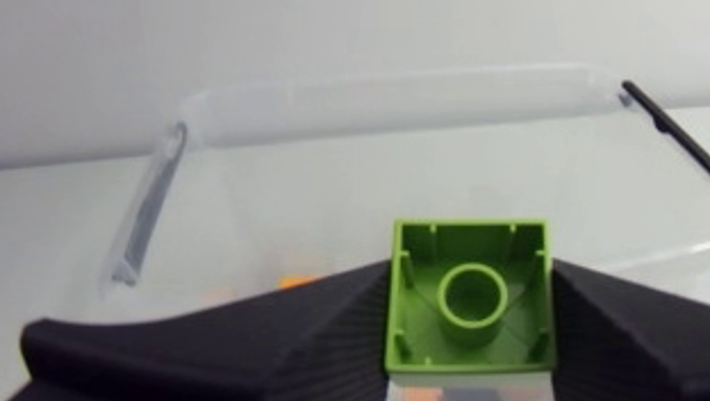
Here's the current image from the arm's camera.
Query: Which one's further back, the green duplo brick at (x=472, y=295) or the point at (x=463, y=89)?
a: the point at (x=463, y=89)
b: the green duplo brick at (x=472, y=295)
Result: a
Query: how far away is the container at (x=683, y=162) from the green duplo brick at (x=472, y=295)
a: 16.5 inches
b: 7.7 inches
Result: b
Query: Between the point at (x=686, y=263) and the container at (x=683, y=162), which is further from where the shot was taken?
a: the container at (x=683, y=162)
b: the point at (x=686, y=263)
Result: a
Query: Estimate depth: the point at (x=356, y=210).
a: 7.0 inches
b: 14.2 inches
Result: b
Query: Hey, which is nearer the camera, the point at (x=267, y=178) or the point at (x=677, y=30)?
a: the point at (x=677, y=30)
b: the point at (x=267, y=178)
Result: b
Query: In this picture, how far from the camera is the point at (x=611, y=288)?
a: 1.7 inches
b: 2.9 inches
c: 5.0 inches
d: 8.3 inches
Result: b
